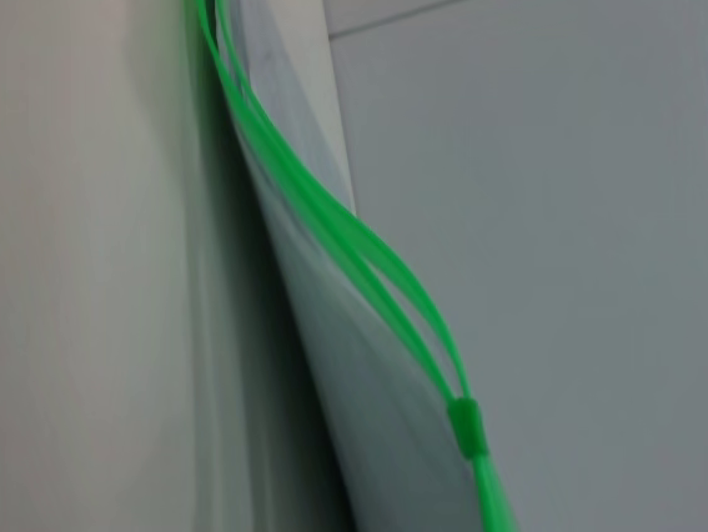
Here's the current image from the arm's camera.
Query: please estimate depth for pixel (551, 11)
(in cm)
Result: 45.7
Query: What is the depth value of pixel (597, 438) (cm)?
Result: 39.8
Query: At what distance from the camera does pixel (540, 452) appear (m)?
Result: 0.405
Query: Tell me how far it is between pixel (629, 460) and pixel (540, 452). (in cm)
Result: 4.4
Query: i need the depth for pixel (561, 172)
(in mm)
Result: 447
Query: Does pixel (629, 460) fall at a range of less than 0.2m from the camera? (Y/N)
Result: N
